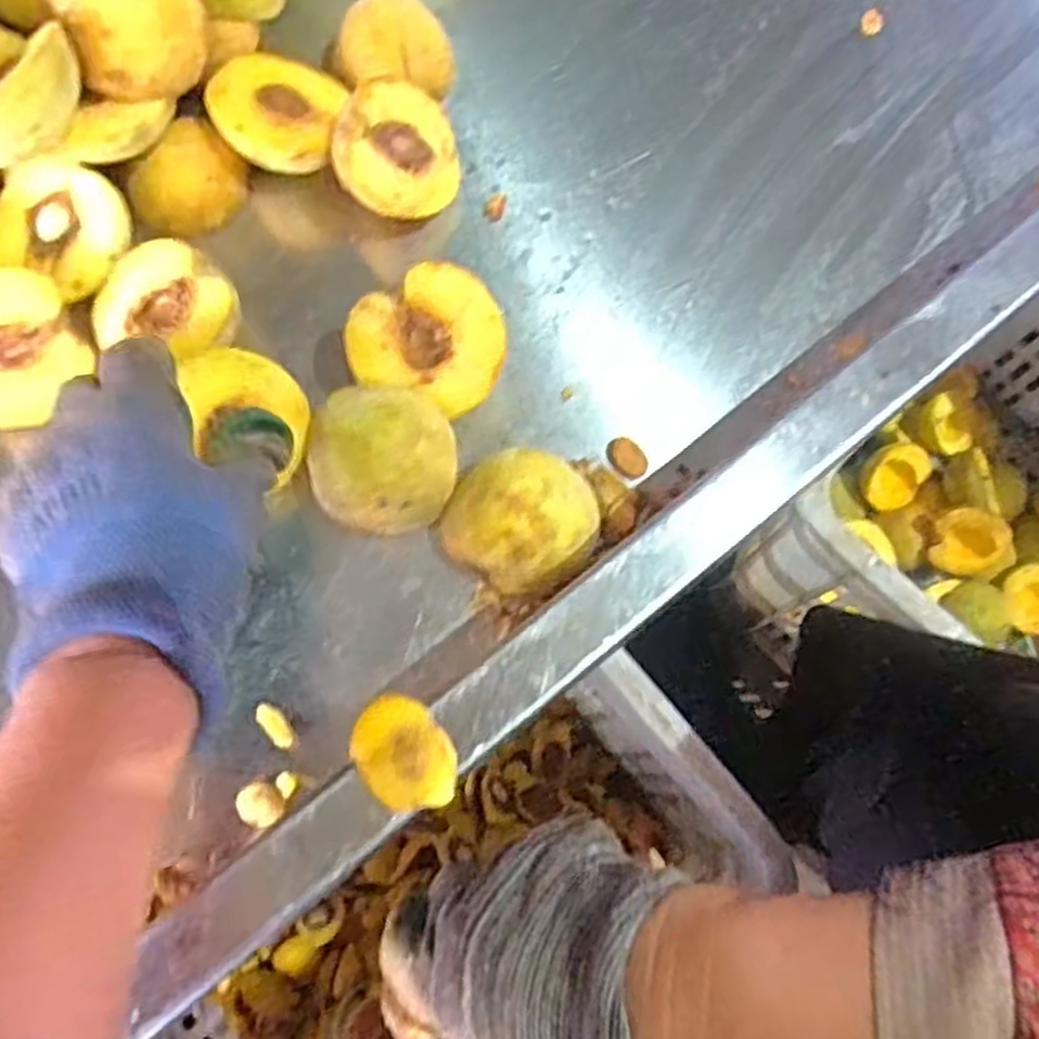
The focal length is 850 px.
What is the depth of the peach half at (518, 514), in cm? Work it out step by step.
Edges: (574, 465), (484, 581)
Real size ≈ 6.0 cm
Size in pixels = √((574 - 484)² + (581 - 465)²) = 147 px
Depth = focal length × real size / size in pixels = 850 × 6.0 / 147 = 34.7 cm
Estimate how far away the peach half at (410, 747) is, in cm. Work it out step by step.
Edges: (403, 695), (403, 814)
Real size ≈ 3.8 cm
Size in pixels = 814 - 695 = 119 px
Depth = focal length × real size / size in pixels = 850 × 3.8 / 119 = 27.1 cm
